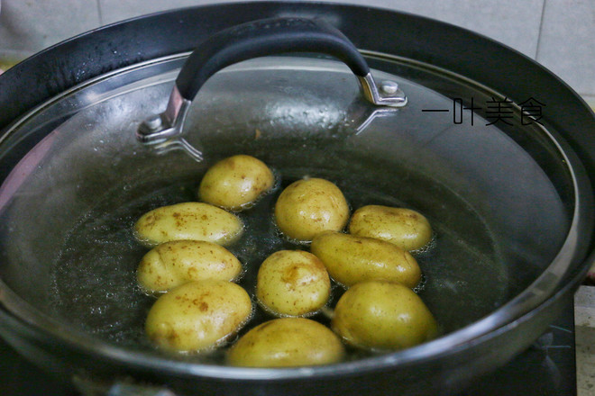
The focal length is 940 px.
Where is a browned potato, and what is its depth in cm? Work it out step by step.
Location: (287, 345)
Edge pixels: (230, 348), (340, 341)
Span in the image = sqrt((340 - 230)**2 + (348 - 341)**2) = 110 px
Actual span ~ 5.6 cm
Distance = focal length * actual span / span in the image = 940 * 5.6 / 110 = 47.9 cm
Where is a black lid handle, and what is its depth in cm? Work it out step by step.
Location: (255, 48)
Edge pixels: (141, 123), (350, 42)
Span in the image = sqrt((350 - 141)**2 + (123 - 42)**2) = 224 px
Actual span ~ 13.4 cm
Distance = focal length * actual span / span in the image = 940 * 13.4 / 224 = 56.2 cm
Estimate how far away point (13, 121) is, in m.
0.597
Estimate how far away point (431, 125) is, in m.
0.615
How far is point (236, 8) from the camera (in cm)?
68.3
